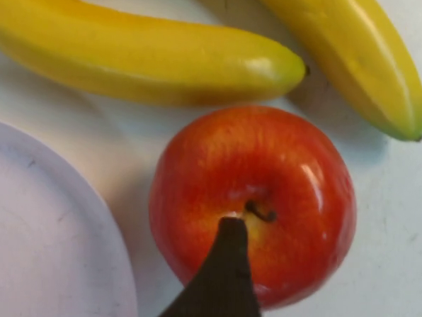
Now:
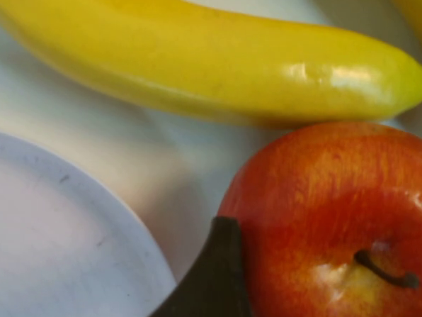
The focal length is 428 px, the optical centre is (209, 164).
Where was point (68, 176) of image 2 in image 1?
[34, 161]
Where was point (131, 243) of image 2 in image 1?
[87, 216]
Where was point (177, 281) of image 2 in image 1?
[127, 249]
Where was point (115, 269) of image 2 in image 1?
[74, 241]
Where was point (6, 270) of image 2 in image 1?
out of view
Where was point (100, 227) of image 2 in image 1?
[60, 204]
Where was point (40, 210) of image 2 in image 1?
[10, 192]
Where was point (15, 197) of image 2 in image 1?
out of view
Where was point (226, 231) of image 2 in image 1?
on the gripper
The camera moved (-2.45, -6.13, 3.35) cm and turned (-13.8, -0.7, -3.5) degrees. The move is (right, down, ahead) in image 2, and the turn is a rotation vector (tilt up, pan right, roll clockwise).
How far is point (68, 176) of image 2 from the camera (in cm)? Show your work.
Match in image 1: (34, 161)
Lens distortion: small
Without the rotation = (34, 161) rotated by (13.8, 0.7, 3.5) degrees = (38, 45)
Shift in y = 45 − 176 = -131 px
Pixels from centre = 45 − 164 = -119 px
Depth = (focal length × move down − pixels from centre × move ahead) / shift = (428 × (-6.13) − (-119) × 3.35) / (-131) = (-2623.64 − (-398.65)) / (-131) = -2224.99 / (-131) = 17.0 cm
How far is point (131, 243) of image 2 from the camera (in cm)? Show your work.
Match in image 1: (87, 216)
Lens distortion: small
Without the rotation = (87, 216) rotated by (13.8, 0.7, 3.5) degrees = (93, 105)
Shift in y = 105 − 243 = -138 px
Pixels from centre = 105 − 164 = -59 px
Depth = (focal length × move down − pixels from centre × move ahead) / shift = (428 × (-6.13) − (-59) × 3.35) / (-138) = (-2623.64 − (-197.65)) / (-138) = -2425.99 / (-138) = 17.6 cm
